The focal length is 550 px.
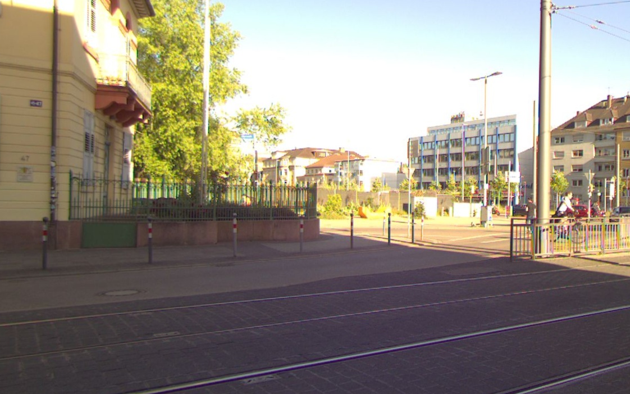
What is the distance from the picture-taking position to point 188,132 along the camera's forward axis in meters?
58.5

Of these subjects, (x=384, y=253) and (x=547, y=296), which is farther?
(x=384, y=253)

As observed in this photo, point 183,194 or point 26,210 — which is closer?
point 26,210

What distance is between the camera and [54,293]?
852 cm

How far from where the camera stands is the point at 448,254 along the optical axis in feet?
44.5

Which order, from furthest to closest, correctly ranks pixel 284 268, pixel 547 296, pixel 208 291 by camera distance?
pixel 284 268 > pixel 208 291 > pixel 547 296

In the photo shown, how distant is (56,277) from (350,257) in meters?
6.14

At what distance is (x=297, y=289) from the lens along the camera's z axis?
836 cm

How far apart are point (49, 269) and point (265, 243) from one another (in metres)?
5.92

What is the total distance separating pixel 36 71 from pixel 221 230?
617cm

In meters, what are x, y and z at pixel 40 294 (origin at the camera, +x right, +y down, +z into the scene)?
(-3.89, 1.35, 8.47)

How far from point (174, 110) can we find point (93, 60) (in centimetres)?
3835

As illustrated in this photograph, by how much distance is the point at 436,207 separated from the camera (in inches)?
2232

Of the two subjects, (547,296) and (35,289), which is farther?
(35,289)

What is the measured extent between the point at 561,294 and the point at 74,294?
6955mm

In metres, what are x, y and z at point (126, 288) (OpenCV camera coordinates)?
(-2.84, 1.34, 8.85)

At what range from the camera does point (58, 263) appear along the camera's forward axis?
11895 millimetres

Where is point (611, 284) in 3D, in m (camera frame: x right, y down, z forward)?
(4.73, 1.35, 8.33)

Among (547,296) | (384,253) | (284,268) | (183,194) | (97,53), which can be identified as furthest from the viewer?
(183,194)

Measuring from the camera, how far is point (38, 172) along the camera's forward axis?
14593mm

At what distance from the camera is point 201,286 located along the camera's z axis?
8948 mm

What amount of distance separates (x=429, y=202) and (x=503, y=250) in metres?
41.8

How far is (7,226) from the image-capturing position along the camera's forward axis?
14.3 metres
